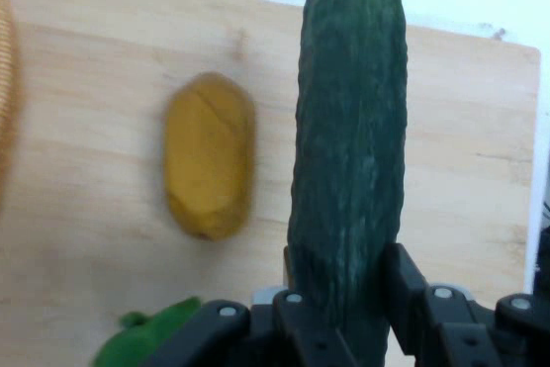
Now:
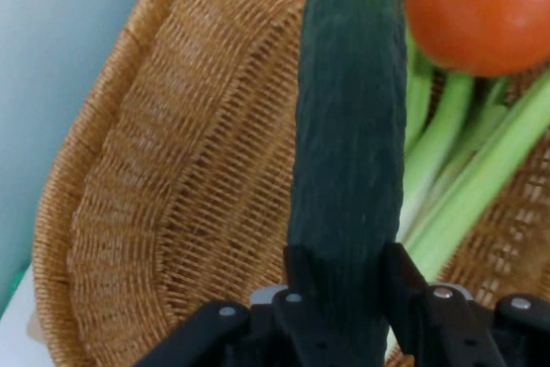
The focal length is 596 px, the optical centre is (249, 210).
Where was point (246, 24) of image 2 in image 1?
out of view
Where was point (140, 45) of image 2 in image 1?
out of view
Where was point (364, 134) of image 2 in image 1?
moved
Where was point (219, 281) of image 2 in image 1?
out of view
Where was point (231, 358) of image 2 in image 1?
moved
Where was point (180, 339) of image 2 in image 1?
on the gripper
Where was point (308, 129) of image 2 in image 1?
moved
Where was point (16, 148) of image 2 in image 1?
out of view
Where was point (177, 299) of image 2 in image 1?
out of view
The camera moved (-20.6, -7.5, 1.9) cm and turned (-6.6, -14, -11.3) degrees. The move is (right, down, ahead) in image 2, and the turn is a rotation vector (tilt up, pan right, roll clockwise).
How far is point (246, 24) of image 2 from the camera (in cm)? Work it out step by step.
Match in image 1: out of view, so can't triangulate
Estimated depth ≈ 37.3 cm
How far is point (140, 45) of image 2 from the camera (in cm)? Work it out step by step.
Match in image 1: out of view, so can't triangulate
Estimated depth ≈ 33.7 cm
